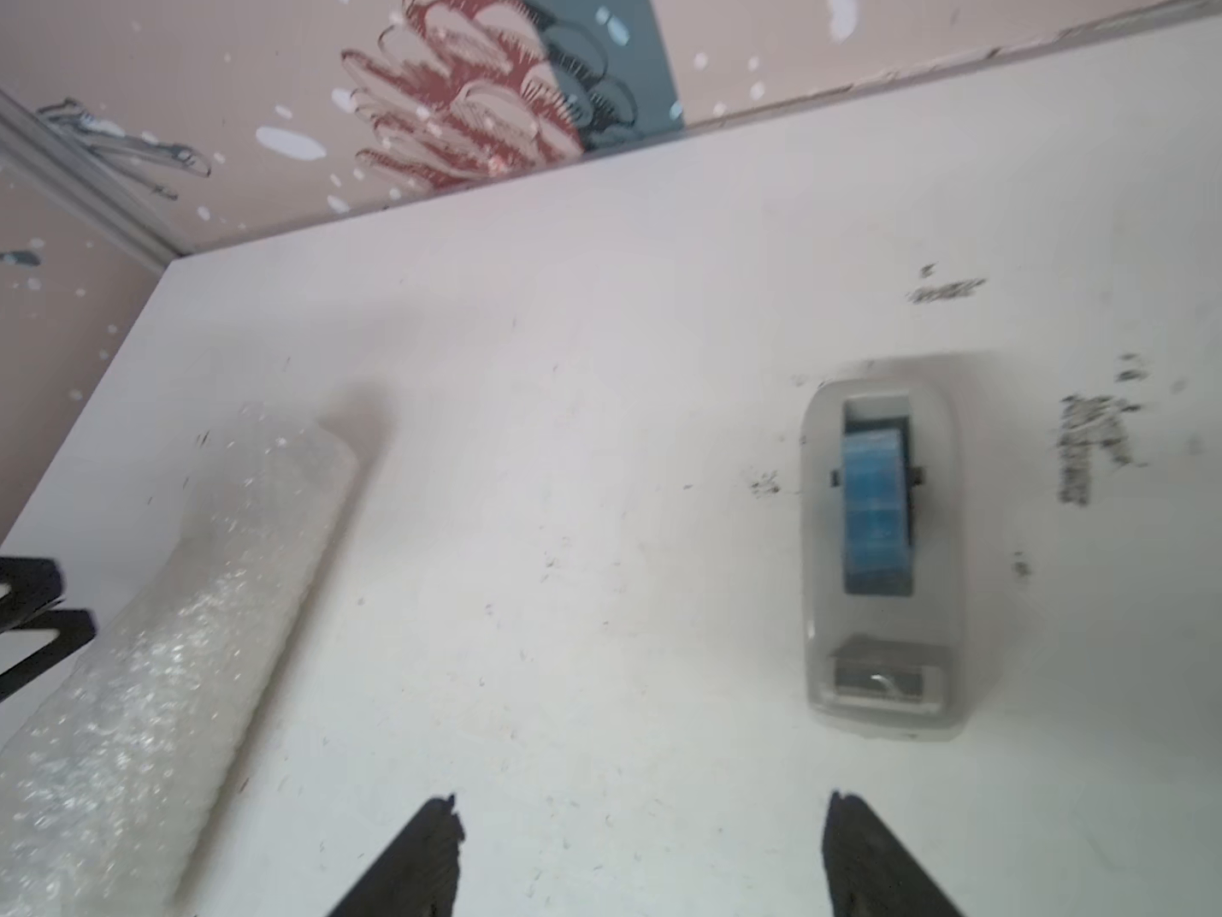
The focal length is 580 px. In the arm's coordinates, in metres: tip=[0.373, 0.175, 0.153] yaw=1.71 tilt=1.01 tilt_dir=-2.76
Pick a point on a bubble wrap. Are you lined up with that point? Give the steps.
Bubble wrap: at (29, 894)
Where the gripper would land if lowered vertically: (779, 833)
Offset right in the picture ≈ -0.324 m
Offset up in the picture ≈ -0.025 m
Picture right, in the arm's axes = (cos(yaw), sin(yaw)) = (cos(1.71), sin(1.71)) = (-0.139, 0.990)
Picture up, in the arm's axes = (-sin(yaw), cos(yaw)) = (-0.990, -0.139)
Move = offset right * picture right + offset up * picture up = -0.324 * (-0.139, 0.990) + (-0.025) * (-0.990, -0.139) = (0.070, -0.317) m
Target = tip + move = (0.373, 0.175) + (0.070, -0.317) = (0.443, -0.142) m
Length of the move = sqrt(0.070^2 + (-0.317)^2) = 0.325 m
Lined up (within 0.02 m)? 0.325 >= 0.02, so no
